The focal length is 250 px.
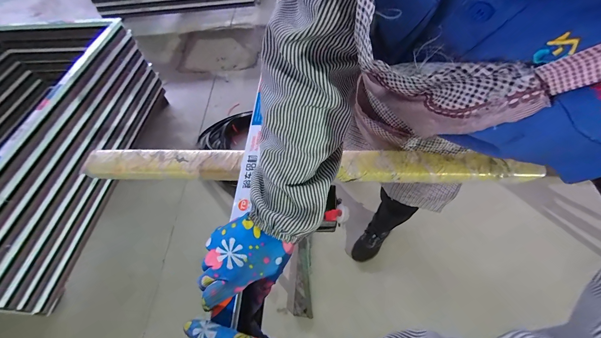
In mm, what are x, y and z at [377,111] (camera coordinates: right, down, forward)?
(141, -106, 463)

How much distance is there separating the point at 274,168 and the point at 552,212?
145.1 cm

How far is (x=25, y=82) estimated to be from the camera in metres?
1.49

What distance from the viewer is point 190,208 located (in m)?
0.91

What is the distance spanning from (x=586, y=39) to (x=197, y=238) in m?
0.99

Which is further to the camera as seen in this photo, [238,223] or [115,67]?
[115,67]

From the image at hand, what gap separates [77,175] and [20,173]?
0.20 meters

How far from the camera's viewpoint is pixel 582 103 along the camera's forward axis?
15.6 cm

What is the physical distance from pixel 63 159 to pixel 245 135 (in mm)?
965

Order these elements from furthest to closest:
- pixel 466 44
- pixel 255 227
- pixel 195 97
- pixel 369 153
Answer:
pixel 195 97 → pixel 369 153 → pixel 255 227 → pixel 466 44

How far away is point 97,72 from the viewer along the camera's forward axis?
1.22m

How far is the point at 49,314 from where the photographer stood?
105.2cm

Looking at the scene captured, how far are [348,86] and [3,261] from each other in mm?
1335

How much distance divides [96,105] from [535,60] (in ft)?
5.24

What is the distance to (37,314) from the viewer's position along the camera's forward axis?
1013 mm

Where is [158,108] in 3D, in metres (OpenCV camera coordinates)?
(-1.002, -0.427, 1.780)

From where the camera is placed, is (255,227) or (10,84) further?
(10,84)

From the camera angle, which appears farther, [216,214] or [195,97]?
[195,97]

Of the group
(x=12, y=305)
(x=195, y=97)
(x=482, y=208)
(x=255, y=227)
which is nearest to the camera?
(x=255, y=227)

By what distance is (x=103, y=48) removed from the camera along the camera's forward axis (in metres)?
1.24

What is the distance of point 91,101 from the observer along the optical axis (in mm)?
1212

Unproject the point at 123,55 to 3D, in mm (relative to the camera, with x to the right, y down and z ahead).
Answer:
(-980, -630, 1396)

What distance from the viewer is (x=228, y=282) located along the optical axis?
28.3 centimetres
